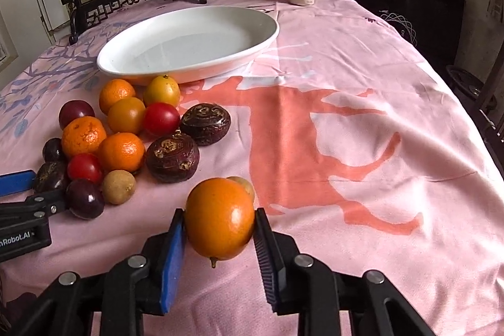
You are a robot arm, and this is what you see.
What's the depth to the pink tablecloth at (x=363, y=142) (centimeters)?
The pink tablecloth at (x=363, y=142) sits about 17.4 cm away.
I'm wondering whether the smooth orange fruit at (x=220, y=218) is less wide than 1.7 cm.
no
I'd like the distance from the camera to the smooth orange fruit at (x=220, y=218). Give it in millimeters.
It's roughly 101 mm from the lens.
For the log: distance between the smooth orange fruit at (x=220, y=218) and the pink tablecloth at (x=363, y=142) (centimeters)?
~14.2 cm
